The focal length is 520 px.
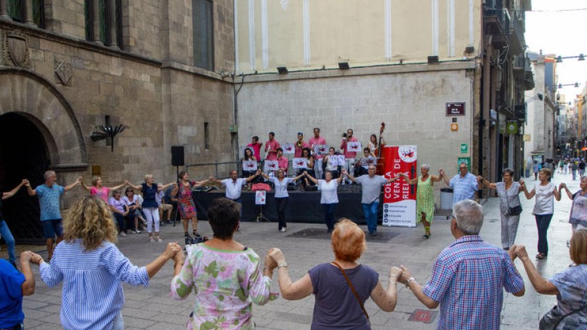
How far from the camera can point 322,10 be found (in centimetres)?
1950

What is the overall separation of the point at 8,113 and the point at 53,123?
3.54ft

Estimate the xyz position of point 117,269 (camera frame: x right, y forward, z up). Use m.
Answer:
(-1.17, 3.44, -0.69)

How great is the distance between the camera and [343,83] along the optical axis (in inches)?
765

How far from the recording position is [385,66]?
18.8m

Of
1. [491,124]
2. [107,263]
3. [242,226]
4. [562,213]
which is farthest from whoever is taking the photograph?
[491,124]

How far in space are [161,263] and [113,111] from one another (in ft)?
39.1

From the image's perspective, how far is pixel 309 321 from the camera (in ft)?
21.1

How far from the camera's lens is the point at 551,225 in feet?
47.9

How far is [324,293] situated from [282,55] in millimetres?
17758

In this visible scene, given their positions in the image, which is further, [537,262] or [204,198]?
[204,198]

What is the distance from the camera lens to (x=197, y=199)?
1688 centimetres

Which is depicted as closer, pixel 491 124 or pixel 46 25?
pixel 46 25

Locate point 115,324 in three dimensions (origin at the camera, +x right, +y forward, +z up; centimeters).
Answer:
(-118, 345, -106)

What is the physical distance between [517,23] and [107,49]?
75.3ft

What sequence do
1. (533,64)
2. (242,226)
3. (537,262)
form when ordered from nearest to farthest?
(537,262) → (242,226) → (533,64)

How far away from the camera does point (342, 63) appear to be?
19164mm

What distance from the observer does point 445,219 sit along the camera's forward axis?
15.8 m

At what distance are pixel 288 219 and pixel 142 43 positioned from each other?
6914 mm

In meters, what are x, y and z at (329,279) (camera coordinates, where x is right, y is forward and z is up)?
(0.22, 3.24, -0.71)

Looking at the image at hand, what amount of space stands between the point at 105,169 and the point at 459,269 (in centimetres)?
1246

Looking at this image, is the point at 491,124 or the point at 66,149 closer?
the point at 66,149

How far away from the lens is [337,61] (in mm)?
19534
